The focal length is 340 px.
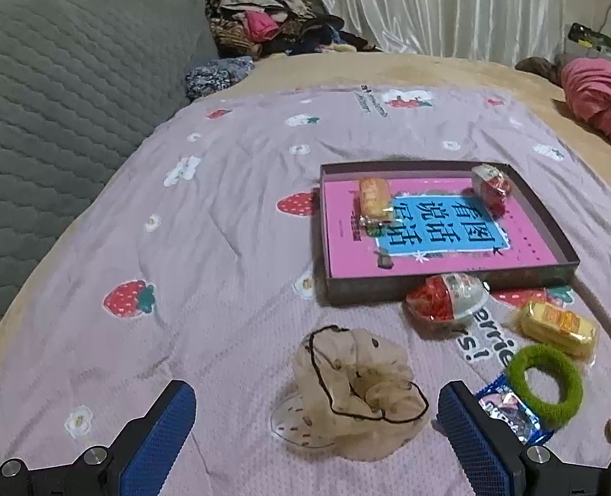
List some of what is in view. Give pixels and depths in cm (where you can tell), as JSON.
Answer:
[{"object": "grey quilted headboard", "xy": [13, 124]}, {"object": "lilac strawberry-print bedspread", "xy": [226, 267], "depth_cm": 38.5}, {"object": "beige mesh pouch", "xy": [359, 398]}]

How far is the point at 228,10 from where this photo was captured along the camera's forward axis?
150.6 centimetres

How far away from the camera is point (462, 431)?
8.3 centimetres

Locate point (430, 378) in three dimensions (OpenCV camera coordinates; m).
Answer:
(0.107, 0.110, 0.259)

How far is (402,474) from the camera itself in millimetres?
196

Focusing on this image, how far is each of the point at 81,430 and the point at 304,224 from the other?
0.352 metres

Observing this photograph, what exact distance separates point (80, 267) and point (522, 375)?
53.9cm

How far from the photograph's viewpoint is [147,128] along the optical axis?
87.0 cm

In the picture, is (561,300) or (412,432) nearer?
(412,432)

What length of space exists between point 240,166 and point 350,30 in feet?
7.097

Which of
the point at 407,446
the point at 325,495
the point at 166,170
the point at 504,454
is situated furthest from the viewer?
the point at 166,170

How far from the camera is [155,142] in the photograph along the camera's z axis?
698mm

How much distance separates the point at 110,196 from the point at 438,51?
8.473 feet

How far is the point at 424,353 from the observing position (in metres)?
0.281

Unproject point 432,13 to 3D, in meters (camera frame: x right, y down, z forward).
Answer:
(0.914, -1.829, 1.984)

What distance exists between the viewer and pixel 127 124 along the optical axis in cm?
77.6

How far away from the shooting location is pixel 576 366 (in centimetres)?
22.4

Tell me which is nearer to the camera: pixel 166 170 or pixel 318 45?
pixel 166 170
